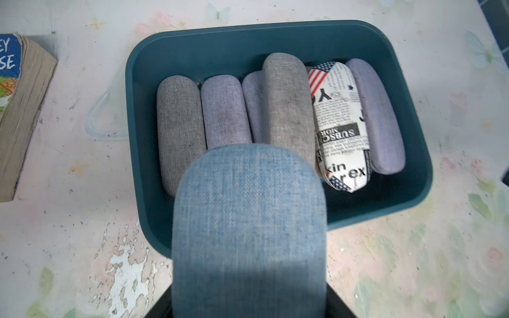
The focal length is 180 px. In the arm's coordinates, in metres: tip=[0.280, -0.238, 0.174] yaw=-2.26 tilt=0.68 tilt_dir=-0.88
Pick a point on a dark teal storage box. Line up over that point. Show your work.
Dark teal storage box: at (198, 54)
Going straight down, the gripper lands at: (232, 229)
Gap right in the picture ≈ -0.051 m
Gap up in the picture ≈ 0.219 m
Picture right, in the arm's axes = (cos(yaw), sin(yaw)) = (cos(-2.26), sin(-2.26)) = (-0.636, -0.772)
Picture up, in the arm's axes = (-sin(yaw), cos(yaw)) = (0.772, -0.636)
Move = gap right × picture right + gap up × picture up = -0.051 × (-0.636, -0.772) + 0.219 × (0.772, -0.636) = (0.202, -0.100) m
Goal = tip + move = (0.280, -0.238) + (0.202, -0.100) = (0.482, -0.338) m
Length of the move = √(0.202² + (-0.100)²) = 0.225 m
Already lined up (within 0.02 m)? 0.225 ≥ 0.02, so no
